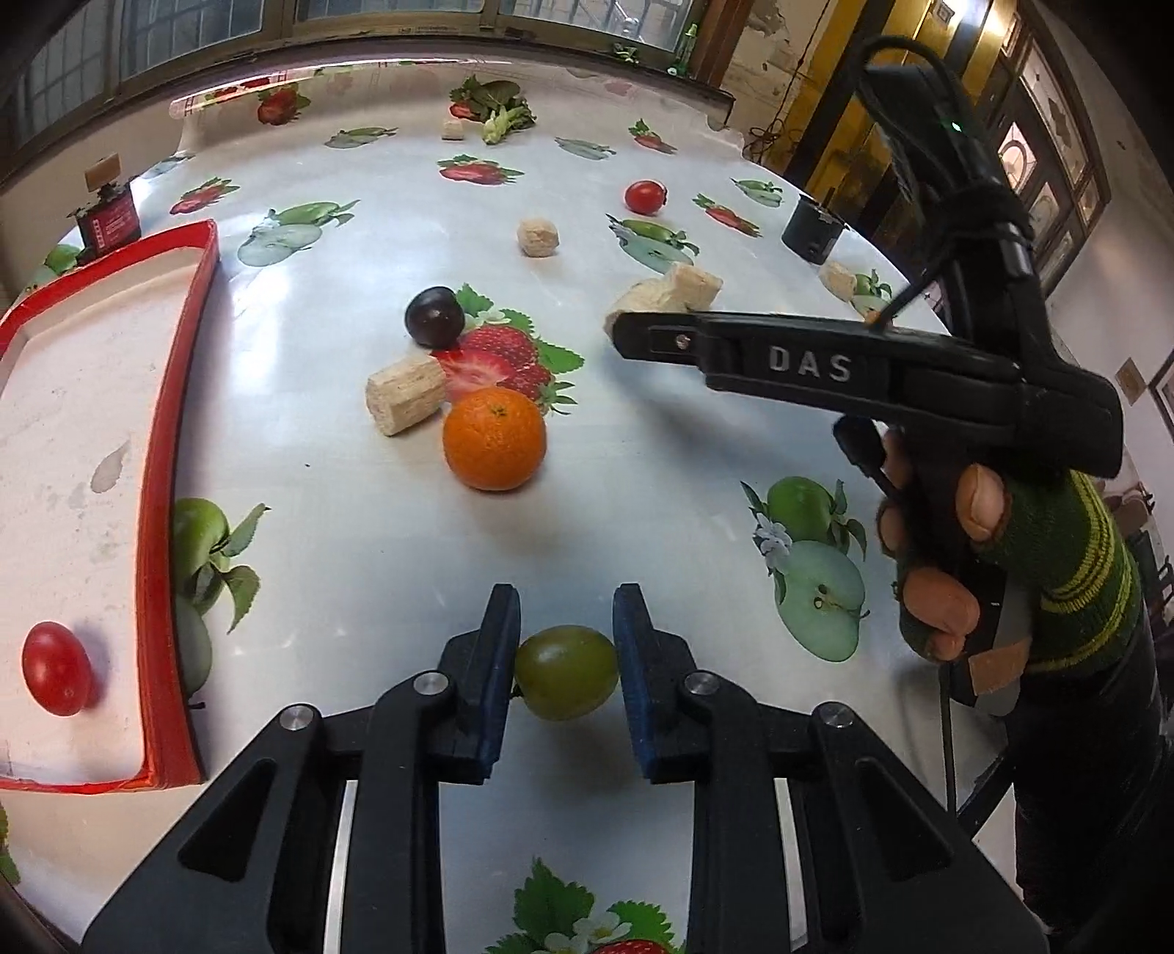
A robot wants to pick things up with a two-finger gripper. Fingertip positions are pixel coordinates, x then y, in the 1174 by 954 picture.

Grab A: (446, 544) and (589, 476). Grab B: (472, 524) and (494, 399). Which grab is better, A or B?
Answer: B

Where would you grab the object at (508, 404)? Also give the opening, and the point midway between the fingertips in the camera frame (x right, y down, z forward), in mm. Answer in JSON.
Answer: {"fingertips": [[414, 445], [567, 469]], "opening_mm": 56, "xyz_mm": [-26, -9, 161]}

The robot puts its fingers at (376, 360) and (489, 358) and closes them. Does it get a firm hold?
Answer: No

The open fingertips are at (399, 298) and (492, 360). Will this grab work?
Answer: Yes

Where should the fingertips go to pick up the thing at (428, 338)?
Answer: [[381, 332], [486, 331]]

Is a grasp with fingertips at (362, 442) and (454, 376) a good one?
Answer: Yes

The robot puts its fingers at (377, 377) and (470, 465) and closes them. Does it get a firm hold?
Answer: No

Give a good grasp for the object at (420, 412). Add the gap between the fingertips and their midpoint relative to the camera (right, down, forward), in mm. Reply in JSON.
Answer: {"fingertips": [[352, 434], [463, 381]], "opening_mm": 51, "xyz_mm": [-60, -29, 167]}

